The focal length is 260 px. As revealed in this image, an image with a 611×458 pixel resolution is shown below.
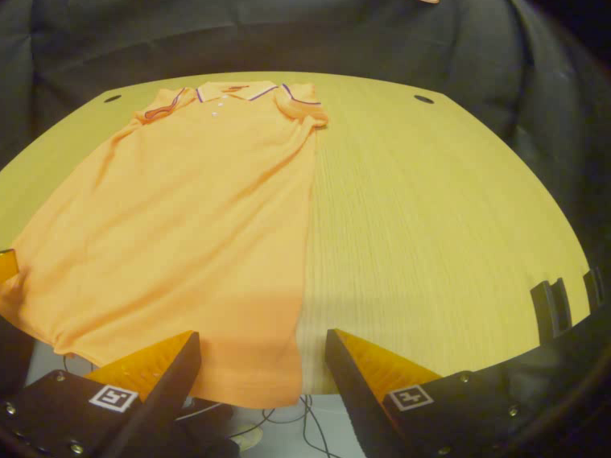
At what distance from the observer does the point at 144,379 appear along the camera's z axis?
0.07 metres

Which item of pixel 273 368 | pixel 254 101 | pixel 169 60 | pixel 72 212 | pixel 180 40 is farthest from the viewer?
pixel 169 60

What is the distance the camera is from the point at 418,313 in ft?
0.58

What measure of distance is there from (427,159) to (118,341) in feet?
1.36

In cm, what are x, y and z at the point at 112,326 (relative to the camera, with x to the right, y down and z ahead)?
(-13.9, 8.4, 13.7)

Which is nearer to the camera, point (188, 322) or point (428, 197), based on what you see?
point (188, 322)

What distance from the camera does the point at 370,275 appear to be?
0.20 metres

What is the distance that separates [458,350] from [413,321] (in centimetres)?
5.3

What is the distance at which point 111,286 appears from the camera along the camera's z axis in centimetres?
15.7

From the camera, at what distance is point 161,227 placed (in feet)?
0.67

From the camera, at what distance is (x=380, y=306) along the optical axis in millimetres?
180

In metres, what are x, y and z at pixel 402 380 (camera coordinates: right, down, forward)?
(0.045, 0.073, 0.088)

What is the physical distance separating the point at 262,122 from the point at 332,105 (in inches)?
6.36

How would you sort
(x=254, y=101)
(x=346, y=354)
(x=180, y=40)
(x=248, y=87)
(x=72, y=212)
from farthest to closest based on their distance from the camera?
(x=180, y=40)
(x=248, y=87)
(x=254, y=101)
(x=72, y=212)
(x=346, y=354)

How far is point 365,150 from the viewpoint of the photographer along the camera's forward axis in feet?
1.05

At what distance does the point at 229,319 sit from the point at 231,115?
34.9 cm

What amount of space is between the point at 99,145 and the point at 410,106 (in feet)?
2.02

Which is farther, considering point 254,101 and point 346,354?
point 254,101

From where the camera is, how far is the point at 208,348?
0.475 feet

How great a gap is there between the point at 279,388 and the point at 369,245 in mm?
146

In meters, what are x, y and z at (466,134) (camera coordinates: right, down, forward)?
(0.338, -0.211, 0.416)

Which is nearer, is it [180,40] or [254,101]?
[254,101]

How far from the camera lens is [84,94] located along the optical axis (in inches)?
21.62
